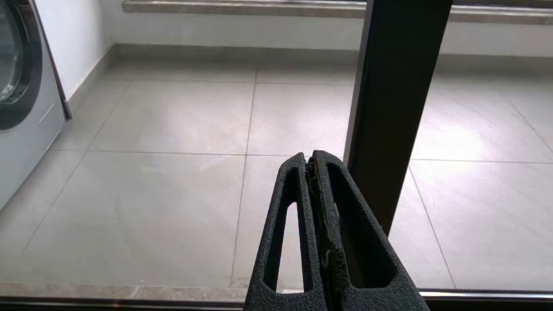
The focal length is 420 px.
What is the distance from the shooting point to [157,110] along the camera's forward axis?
1880mm

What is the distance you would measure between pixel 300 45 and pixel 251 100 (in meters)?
0.579

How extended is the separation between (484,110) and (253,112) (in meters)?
1.096

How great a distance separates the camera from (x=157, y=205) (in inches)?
56.34

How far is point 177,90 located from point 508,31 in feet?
5.698

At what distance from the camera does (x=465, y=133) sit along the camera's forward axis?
6.013 feet

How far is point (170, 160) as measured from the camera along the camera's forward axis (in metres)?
1.615

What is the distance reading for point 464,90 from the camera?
2.107 m

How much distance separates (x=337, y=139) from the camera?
1.764 meters

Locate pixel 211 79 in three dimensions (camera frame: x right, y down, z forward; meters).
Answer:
(-0.318, -0.372, 2.089)

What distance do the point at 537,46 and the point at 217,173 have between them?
1.876 metres

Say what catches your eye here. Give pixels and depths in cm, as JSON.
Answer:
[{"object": "balcony floor", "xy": [172, 202], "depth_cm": 143.7}]

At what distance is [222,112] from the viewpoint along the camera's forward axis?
1900 mm

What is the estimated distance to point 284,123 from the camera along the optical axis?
1841 millimetres

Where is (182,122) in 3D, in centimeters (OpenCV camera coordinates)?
(-40.6, -14.2, 181.7)
